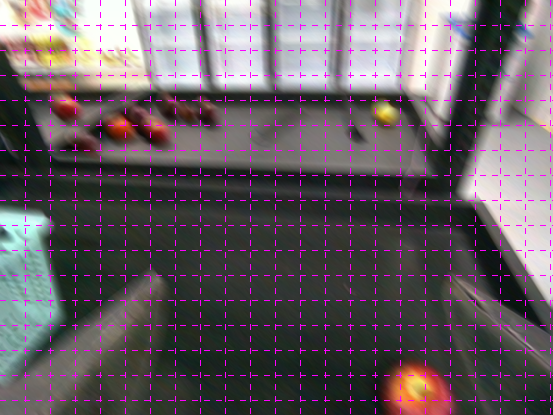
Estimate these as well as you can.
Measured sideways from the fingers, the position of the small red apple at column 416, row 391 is 0.160 metres to the right.
